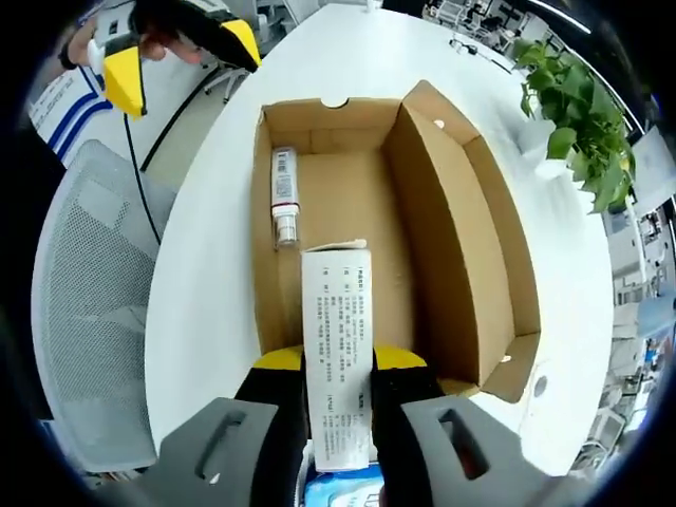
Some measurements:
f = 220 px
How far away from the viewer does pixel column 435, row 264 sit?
around 19.4 cm
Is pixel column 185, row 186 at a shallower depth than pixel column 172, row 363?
no
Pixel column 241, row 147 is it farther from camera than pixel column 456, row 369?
yes
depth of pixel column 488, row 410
around 19.3 cm
